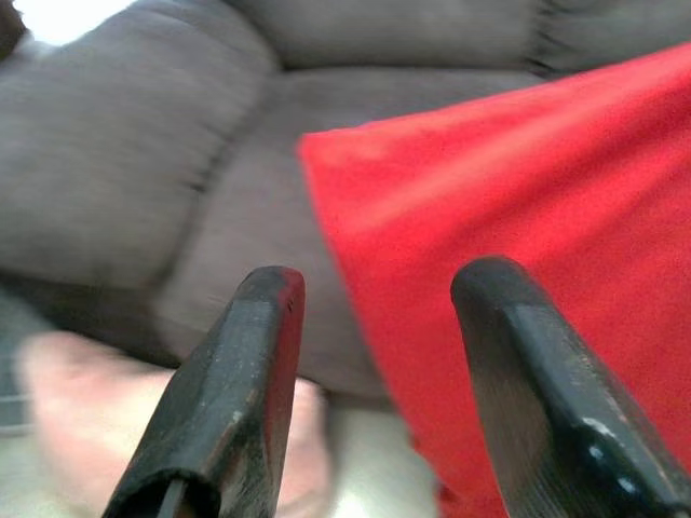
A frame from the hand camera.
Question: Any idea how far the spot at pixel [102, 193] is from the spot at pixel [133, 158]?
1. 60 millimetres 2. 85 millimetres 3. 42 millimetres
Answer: 1.

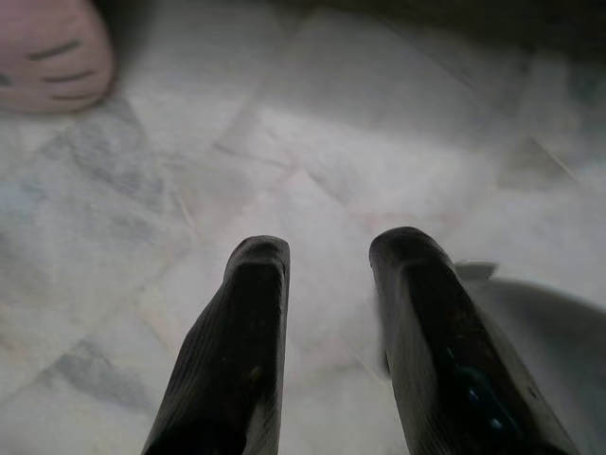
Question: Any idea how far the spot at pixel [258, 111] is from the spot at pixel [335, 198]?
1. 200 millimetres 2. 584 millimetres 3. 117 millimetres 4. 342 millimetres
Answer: 1.

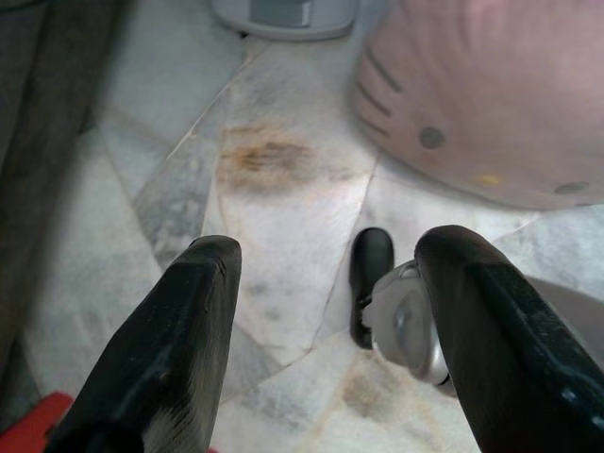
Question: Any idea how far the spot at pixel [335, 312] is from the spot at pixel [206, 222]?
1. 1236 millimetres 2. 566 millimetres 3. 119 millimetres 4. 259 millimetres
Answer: 4.

